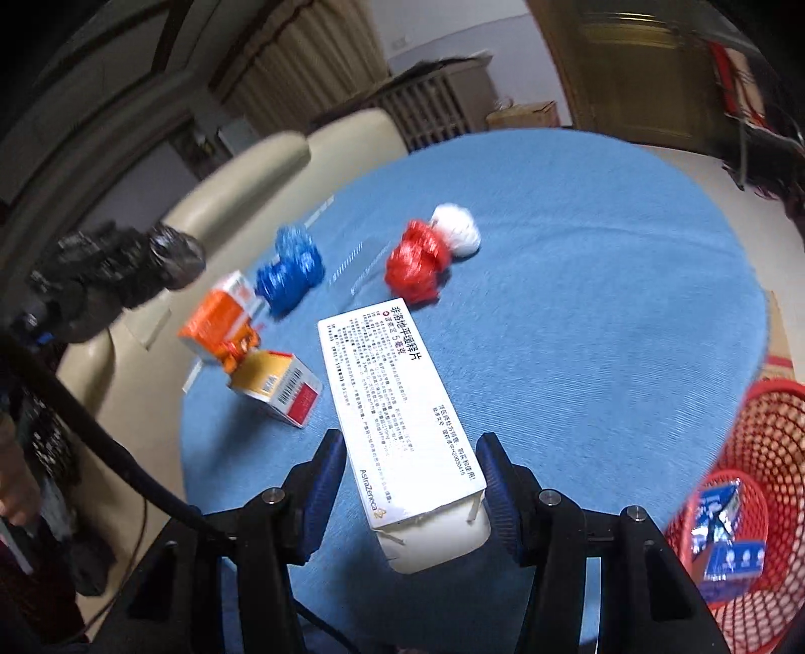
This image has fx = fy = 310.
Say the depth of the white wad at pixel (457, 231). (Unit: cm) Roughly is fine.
About 27 centimetres.

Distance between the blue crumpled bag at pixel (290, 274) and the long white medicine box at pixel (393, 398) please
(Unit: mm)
About 315 millimetres.

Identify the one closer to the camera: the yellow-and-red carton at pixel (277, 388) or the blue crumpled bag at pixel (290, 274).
The yellow-and-red carton.

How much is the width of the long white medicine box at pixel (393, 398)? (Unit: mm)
About 42 millimetres.

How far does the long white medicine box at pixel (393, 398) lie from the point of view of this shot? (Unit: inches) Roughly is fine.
About 5 inches.

